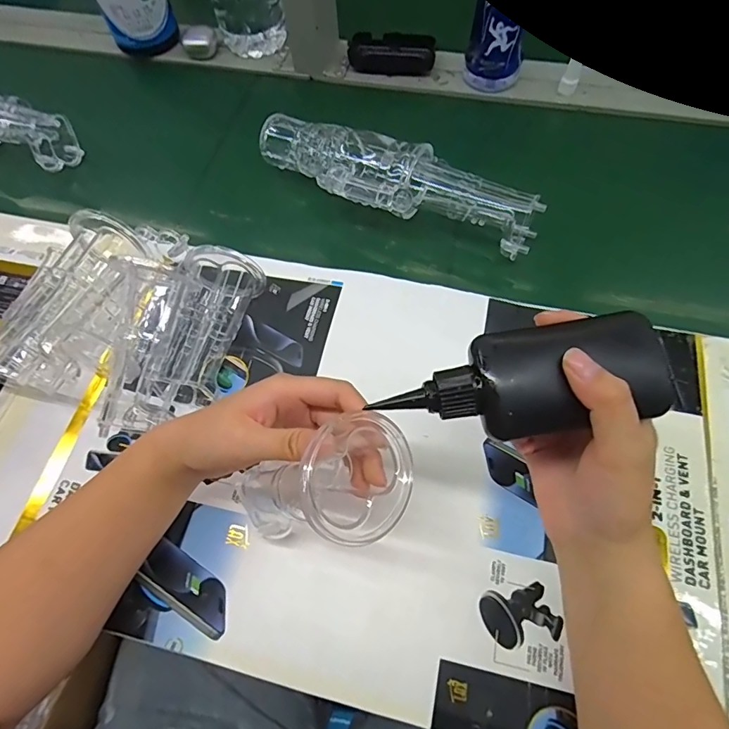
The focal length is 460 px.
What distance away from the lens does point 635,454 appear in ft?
0.705

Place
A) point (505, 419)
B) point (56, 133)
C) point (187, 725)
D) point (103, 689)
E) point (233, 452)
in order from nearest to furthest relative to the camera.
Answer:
1. point (505, 419)
2. point (233, 452)
3. point (187, 725)
4. point (103, 689)
5. point (56, 133)

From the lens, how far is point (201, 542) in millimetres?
349

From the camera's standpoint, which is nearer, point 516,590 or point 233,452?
point 233,452

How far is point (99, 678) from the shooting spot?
17.15 inches

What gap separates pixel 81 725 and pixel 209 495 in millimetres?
272

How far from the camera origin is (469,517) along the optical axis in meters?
0.350

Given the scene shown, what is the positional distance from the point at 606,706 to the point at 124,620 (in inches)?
12.32

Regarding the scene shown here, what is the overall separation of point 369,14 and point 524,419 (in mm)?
893

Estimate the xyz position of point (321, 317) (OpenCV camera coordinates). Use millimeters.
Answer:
(-40, -44, 427)

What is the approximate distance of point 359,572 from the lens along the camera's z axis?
0.334 meters

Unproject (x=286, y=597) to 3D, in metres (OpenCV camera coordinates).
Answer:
(-0.056, 0.166, 0.328)

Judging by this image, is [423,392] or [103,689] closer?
[423,392]

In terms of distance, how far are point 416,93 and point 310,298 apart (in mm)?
342

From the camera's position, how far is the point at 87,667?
431 millimetres

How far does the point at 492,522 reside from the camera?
0.348m

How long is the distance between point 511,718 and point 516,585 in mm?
79

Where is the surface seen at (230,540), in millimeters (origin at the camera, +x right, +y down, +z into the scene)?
(-102, 133, 348)

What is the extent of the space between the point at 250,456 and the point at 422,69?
55.3 centimetres

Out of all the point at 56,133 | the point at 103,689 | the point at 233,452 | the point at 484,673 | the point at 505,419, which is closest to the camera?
the point at 505,419

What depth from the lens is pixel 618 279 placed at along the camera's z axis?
651 mm

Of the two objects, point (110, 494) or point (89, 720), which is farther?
point (89, 720)

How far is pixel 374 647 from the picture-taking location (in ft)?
1.036
